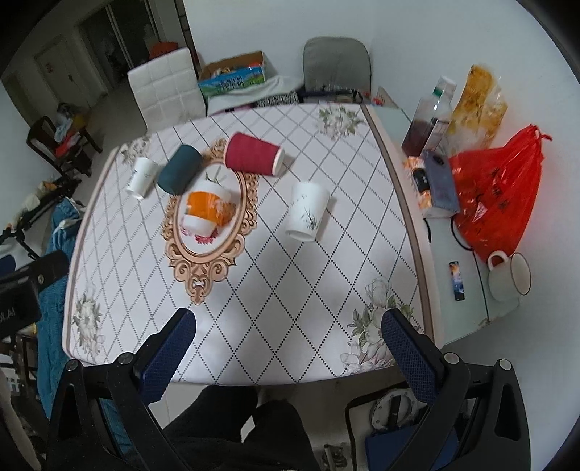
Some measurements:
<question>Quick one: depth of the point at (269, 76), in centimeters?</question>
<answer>96.8 centimeters.</answer>
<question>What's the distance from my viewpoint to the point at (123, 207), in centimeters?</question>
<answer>46.4 centimeters.</answer>
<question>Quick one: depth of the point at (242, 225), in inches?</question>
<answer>16.8 inches.</answer>
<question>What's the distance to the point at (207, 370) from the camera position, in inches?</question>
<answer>12.7 inches.</answer>
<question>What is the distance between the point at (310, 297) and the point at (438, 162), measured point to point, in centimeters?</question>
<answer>41.0 centimeters.</answer>
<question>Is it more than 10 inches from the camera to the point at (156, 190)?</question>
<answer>Yes.</answer>
